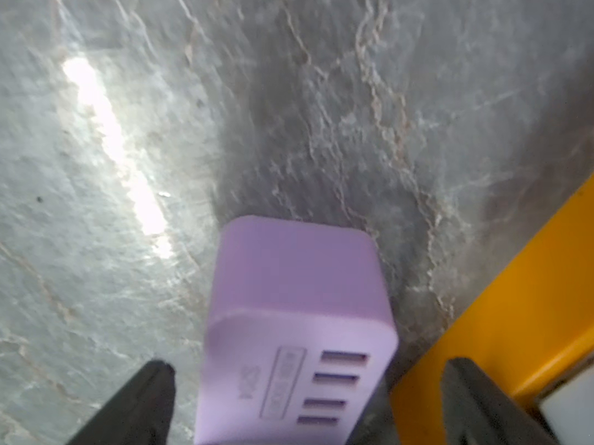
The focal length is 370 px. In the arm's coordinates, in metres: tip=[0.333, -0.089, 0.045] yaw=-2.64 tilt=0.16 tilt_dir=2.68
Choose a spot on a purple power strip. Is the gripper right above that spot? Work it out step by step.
Purple power strip: at (302, 331)
Where the gripper would land: (299, 371)
Gap right in the picture: about 0.001 m
Gap up in the picture: about 0.015 m
Picture right, in the arm's axes = (cos(yaw), sin(yaw)) = (cos(-2.64), sin(-2.64)) = (-0.877, -0.481)
Picture up, in the arm's axes = (-sin(yaw), cos(yaw)) = (0.481, -0.877)
Move = gap right * picture right + gap up * picture up = 0.001 * (-0.877, -0.481) + 0.015 * (0.481, -0.877) = (0.006, -0.014) m
New position = tip + move = (0.333, -0.089) + (0.006, -0.014) = (0.339, -0.103) m
Distance to move = sqrt(0.006^2 + (-0.014)^2) = 0.015 m
Lined up (within 0.02 m)? 0.015 < 0.02, so yes
